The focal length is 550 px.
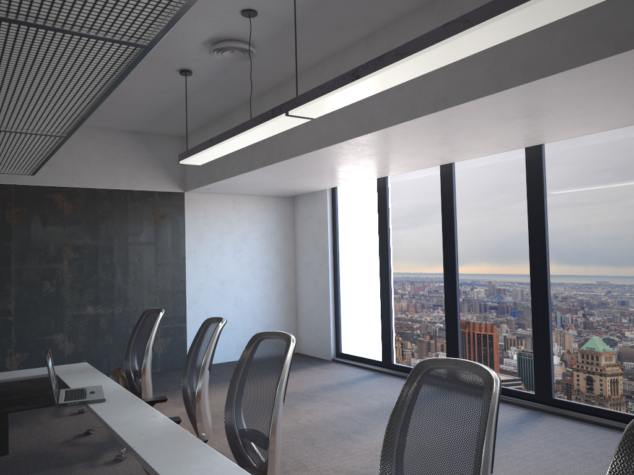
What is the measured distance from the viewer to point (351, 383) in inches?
261

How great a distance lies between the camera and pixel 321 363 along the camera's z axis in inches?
312

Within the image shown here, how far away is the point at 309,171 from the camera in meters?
6.40

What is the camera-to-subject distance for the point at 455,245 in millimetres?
6280

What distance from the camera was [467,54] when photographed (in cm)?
254

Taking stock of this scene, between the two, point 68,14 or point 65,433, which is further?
point 65,433

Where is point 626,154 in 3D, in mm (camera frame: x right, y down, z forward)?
(2651, -709, 4707)

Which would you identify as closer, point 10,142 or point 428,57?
point 428,57

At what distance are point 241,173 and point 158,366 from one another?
314 cm

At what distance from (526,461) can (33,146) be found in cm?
411

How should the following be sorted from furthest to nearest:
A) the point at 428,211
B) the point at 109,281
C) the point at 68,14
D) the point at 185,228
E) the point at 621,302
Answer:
the point at 185,228 → the point at 109,281 → the point at 428,211 → the point at 621,302 → the point at 68,14

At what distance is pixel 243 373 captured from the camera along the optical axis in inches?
108

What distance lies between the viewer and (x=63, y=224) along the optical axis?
23.3ft

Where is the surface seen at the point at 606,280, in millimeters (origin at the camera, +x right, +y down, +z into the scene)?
(2555, 380, 4847)

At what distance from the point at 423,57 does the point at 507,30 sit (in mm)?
406

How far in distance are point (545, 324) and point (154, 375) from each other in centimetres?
501

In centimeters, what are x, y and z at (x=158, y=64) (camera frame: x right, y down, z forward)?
(-146, -160, 505)

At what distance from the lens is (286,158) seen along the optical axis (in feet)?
18.4

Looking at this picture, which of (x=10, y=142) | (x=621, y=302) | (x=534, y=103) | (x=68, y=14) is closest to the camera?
(x=68, y=14)

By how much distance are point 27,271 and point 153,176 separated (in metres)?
2.05

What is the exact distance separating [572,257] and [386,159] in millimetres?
2030

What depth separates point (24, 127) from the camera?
123 inches

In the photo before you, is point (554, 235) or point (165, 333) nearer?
point (554, 235)
